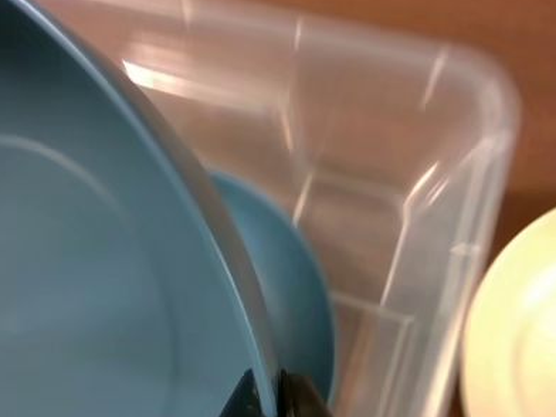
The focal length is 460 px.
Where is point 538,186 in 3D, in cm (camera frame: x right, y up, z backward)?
(16.7, 1.4, -29.2)

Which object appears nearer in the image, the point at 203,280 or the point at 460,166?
the point at 203,280

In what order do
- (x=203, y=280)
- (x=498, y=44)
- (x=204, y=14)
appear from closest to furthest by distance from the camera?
(x=203, y=280)
(x=498, y=44)
(x=204, y=14)

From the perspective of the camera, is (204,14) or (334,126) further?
(204,14)

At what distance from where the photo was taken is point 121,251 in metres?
0.128

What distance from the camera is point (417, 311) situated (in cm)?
27.9

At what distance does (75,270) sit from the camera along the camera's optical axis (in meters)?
0.133

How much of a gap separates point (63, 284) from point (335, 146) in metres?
0.218

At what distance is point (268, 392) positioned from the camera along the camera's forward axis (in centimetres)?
7.6

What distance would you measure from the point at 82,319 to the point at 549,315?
25.7cm

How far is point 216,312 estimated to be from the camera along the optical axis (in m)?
0.120

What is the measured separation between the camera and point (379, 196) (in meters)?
0.302

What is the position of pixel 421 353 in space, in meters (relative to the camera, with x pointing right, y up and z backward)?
(0.087, -0.087, -0.272)

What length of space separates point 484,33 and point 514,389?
23.9 centimetres

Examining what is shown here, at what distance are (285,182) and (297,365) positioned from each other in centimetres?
12.2

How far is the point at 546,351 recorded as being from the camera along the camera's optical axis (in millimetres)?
263

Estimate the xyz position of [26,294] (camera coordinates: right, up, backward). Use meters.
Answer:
(-0.076, -0.026, -0.139)

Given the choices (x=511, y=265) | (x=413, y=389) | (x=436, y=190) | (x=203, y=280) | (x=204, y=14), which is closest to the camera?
(x=203, y=280)

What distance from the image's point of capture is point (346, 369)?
27.5 centimetres

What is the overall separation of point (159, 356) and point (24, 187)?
0.203 feet

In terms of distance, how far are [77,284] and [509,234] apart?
25.5 cm

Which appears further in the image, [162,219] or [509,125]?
[509,125]

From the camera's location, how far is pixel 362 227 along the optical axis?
29.8cm
